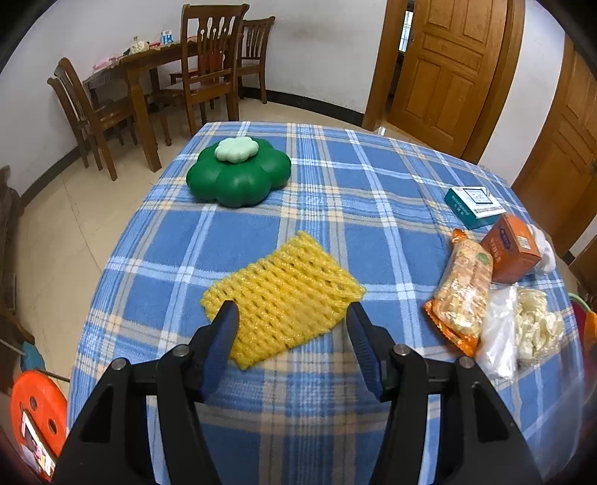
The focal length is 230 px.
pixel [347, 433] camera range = 0.09 meters
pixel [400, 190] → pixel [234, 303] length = 0.20 meters
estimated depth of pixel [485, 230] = 0.20 meters
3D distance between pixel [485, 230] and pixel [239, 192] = 0.26 meters
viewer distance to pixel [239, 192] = 0.17 meters
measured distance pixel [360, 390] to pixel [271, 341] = 0.06 meters
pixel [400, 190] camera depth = 0.22 meters
